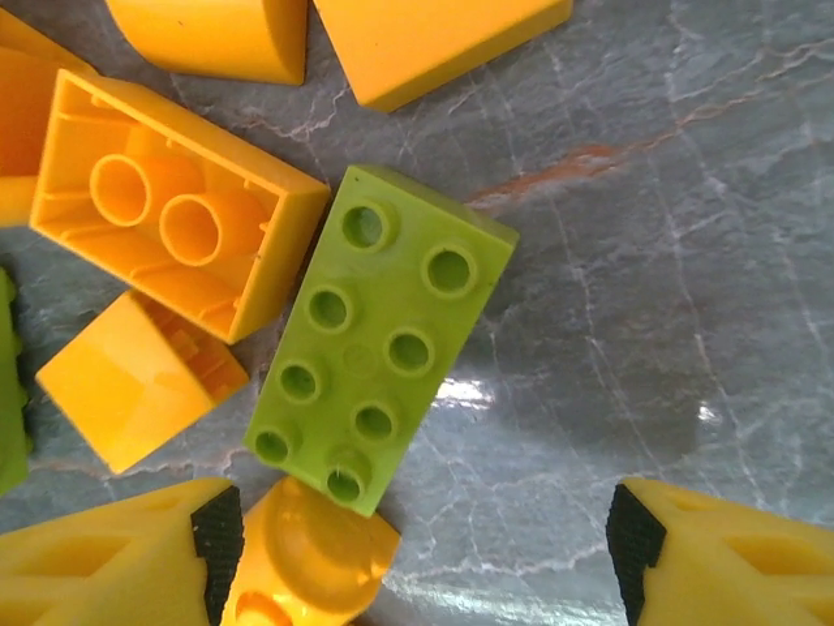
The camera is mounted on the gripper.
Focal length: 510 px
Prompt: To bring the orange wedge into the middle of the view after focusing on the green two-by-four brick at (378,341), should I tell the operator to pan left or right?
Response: left

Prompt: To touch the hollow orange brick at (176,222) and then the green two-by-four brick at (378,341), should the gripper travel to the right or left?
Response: right

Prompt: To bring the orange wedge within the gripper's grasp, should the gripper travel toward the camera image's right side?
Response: no

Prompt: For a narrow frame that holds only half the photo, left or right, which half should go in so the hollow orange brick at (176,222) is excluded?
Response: right

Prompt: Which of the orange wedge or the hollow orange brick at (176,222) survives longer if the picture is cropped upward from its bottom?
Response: the hollow orange brick

